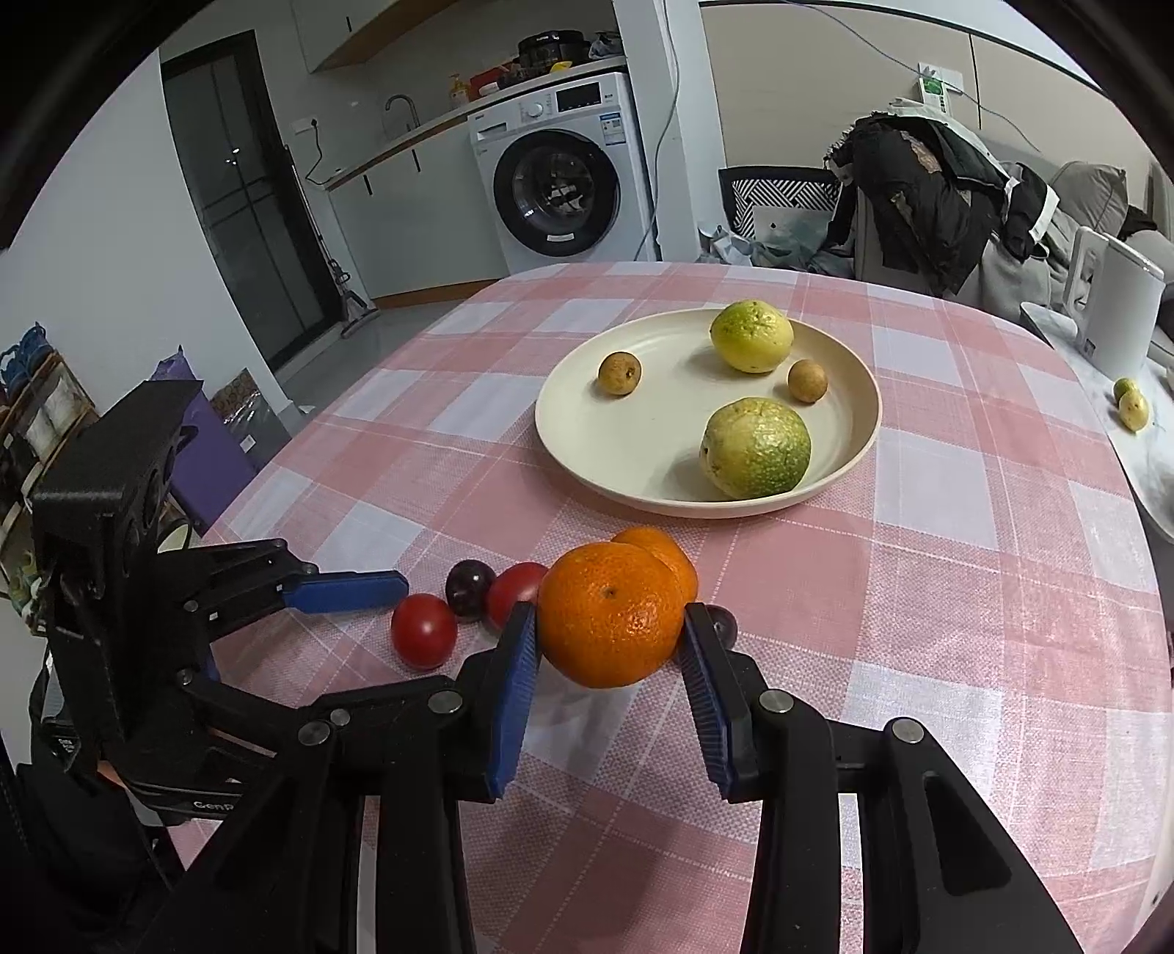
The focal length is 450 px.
- Were the photo printed and hung upside down on a wall, which of the orange seen at <609, 601> or the big green fruit seen at <756, 445> would be seen nearer the floor?
- The big green fruit.
- If the orange seen at <609, 601> tows the red tomato seen at <422, 621> behind it, which way is the pair heading in the image, right or left?
- Right.
- If the red tomato seen at <422, 621> should be pushed toward the orange seen at <609, 601>, do the fingers go on its left or right side in the camera image?
- Left.
